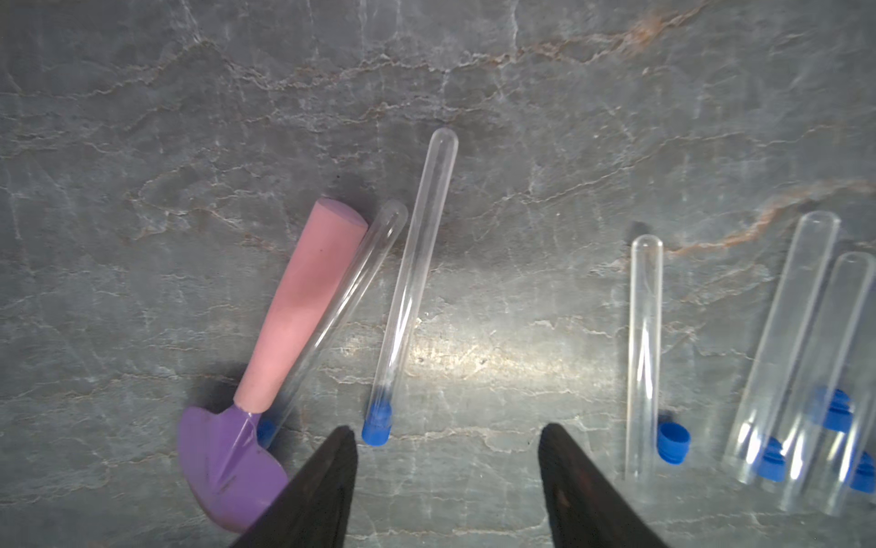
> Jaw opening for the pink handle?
2.2 cm
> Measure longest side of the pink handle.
10.2 cm
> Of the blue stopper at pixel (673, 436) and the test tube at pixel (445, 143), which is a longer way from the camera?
the blue stopper
